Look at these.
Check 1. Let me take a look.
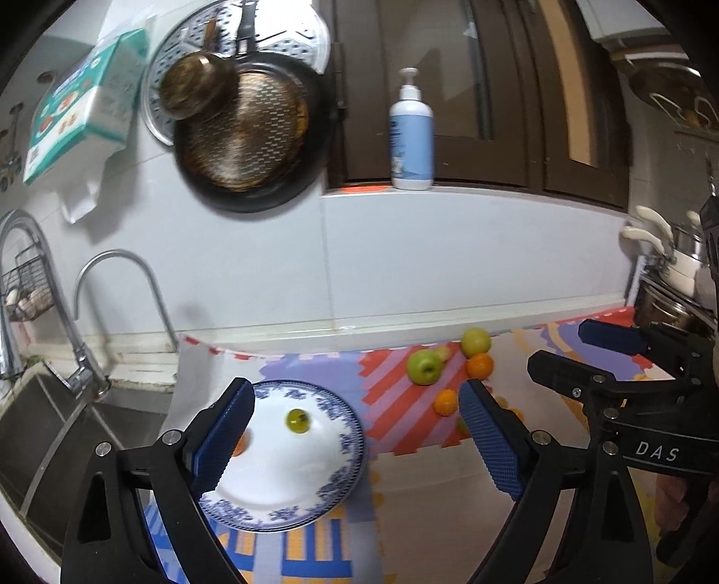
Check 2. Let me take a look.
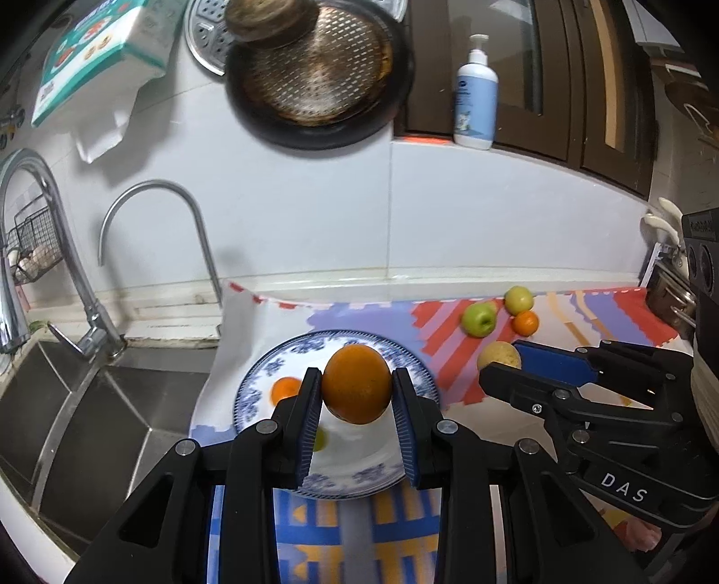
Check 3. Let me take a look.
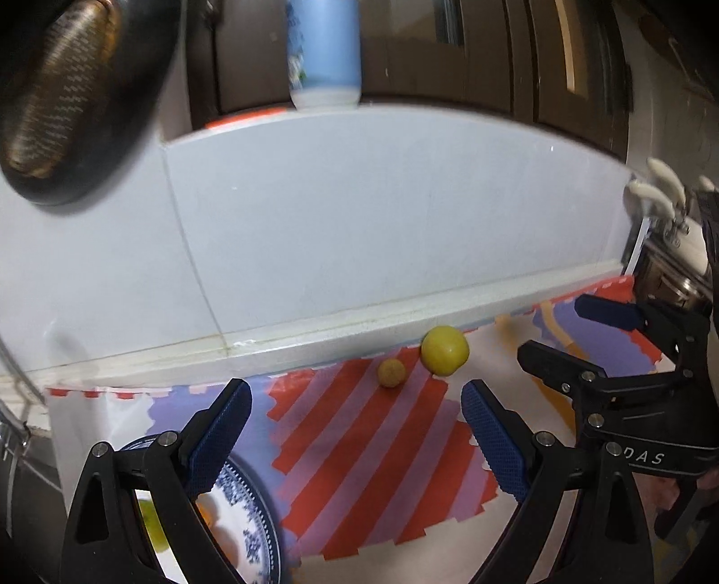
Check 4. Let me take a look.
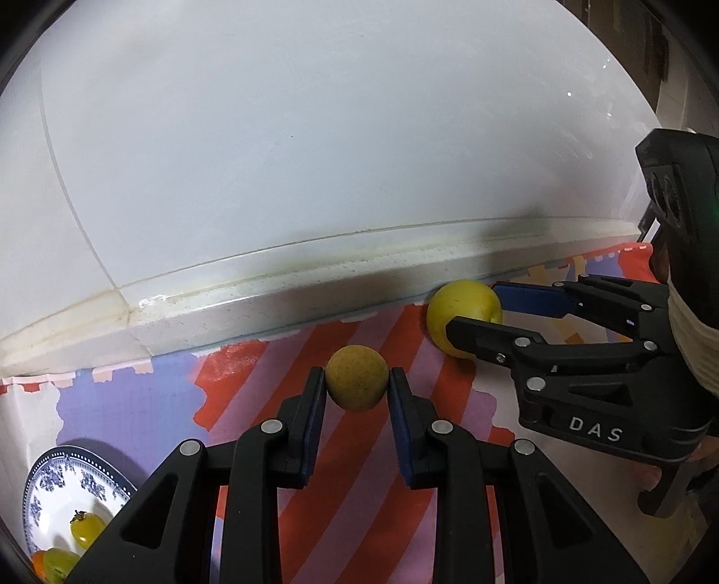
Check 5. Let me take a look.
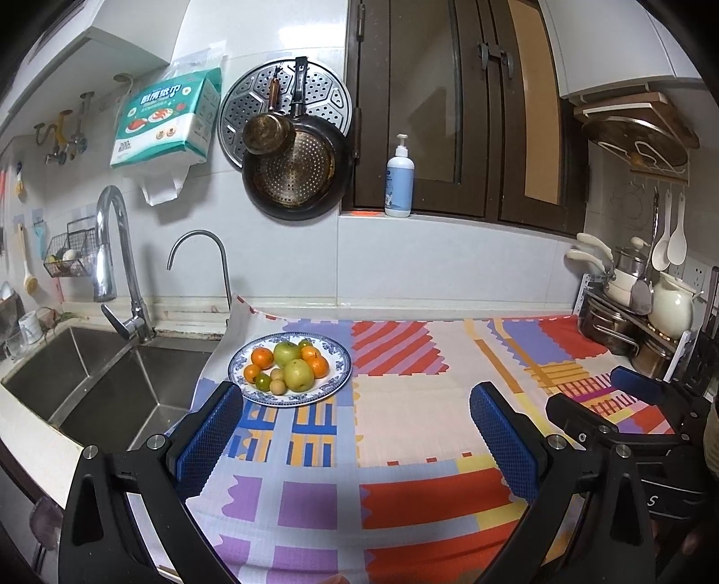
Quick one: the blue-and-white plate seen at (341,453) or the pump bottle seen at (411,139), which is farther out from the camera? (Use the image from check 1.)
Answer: pump bottle
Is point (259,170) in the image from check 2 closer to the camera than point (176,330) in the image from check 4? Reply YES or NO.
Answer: NO
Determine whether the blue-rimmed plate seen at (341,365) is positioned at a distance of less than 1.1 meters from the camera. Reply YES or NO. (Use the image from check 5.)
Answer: YES
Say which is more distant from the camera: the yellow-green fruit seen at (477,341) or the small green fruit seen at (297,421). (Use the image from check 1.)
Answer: yellow-green fruit
